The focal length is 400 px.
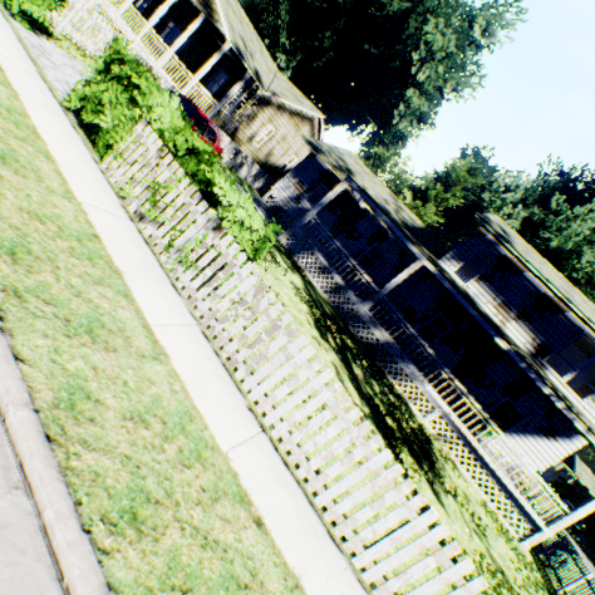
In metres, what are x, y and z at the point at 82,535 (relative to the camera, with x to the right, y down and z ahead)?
(-1.42, 1.54, 2.65)

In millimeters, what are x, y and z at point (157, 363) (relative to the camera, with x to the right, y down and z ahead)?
(-1613, 737, 4540)

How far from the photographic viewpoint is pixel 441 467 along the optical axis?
1397 cm

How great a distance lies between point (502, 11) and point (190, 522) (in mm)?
57432

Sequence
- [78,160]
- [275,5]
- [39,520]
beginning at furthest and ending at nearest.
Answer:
[275,5]
[78,160]
[39,520]

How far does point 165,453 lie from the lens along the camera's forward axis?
3.75 m

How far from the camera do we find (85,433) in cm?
315

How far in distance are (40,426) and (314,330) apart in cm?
993

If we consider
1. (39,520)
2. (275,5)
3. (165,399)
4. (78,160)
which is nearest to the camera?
(39,520)

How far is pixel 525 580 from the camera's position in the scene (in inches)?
490

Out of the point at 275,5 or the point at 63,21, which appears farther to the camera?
the point at 275,5

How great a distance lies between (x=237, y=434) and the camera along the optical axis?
16.4ft

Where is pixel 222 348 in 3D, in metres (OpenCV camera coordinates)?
(-1.22, 0.79, 6.45)

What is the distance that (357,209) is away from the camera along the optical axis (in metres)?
23.5

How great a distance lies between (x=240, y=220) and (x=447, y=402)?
55.7ft

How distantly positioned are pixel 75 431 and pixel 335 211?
2210 cm

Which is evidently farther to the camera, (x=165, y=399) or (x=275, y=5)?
(x=275, y=5)

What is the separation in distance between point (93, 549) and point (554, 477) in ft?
308

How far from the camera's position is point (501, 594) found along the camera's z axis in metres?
9.59

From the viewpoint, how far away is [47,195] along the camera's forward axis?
4859 millimetres

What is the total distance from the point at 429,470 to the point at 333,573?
855 centimetres

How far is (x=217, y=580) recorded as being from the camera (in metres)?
3.37

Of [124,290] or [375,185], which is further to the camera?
[375,185]
